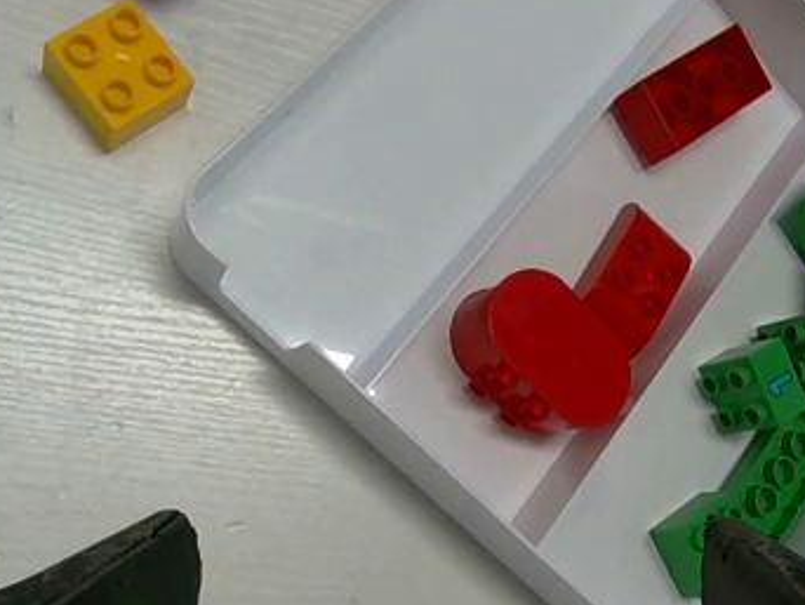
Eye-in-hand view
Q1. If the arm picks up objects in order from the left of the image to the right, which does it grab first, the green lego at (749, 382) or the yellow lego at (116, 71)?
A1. the yellow lego

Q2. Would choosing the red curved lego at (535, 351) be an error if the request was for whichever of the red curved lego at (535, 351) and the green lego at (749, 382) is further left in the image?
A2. no

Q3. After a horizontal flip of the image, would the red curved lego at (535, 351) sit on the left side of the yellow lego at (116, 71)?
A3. yes

